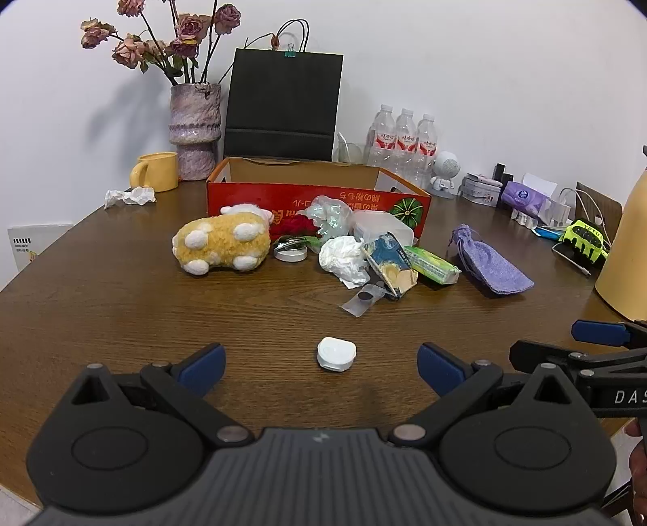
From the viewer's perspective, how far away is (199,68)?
0.612 m

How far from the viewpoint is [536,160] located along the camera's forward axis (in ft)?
2.726

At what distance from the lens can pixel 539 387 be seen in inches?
2.71

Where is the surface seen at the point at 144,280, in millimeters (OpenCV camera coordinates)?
(-188, 10, 281)

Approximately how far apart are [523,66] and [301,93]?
76.9 cm

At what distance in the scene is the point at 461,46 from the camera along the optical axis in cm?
63.6

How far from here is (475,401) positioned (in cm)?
7.0

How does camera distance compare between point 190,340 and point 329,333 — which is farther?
point 329,333

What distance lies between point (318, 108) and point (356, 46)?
248mm

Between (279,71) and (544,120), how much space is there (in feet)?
2.972

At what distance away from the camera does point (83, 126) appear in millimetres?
615

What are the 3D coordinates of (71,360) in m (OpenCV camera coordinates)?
(-0.201, 0.071, 0.172)

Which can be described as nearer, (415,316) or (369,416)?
(369,416)

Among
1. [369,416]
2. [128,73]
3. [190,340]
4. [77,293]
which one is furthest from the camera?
[128,73]

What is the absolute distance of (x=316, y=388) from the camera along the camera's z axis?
0.196 metres

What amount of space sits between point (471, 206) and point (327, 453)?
849mm

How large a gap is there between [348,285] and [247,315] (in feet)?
0.368

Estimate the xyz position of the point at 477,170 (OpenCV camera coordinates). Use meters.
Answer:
(0.499, -0.322, 0.840)

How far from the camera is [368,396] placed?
0.194m

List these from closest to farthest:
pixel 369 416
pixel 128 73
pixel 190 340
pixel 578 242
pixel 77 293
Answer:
1. pixel 369 416
2. pixel 190 340
3. pixel 77 293
4. pixel 578 242
5. pixel 128 73

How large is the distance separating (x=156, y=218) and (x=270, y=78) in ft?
1.330

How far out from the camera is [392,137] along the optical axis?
721mm

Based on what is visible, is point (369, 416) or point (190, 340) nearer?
point (369, 416)
